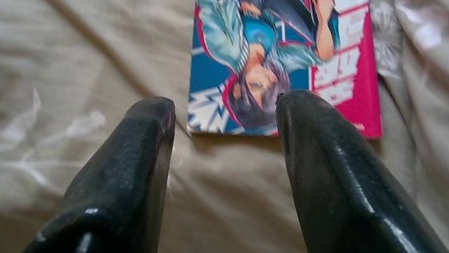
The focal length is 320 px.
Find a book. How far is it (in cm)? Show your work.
Location: (282, 26)
Opposite edges: (194, 21), (370, 24)
Size in the image = √((370 − 194)² + (24 − 21)²) = 176 px
True size ≈ 15.2 cm
Distance from the camera = focal length × true size ÷ size in the image = 320 × 15.2 ÷ 176 = 27.6 cm
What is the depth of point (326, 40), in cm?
26.9
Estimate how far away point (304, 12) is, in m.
0.277
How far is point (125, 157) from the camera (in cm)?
6.2
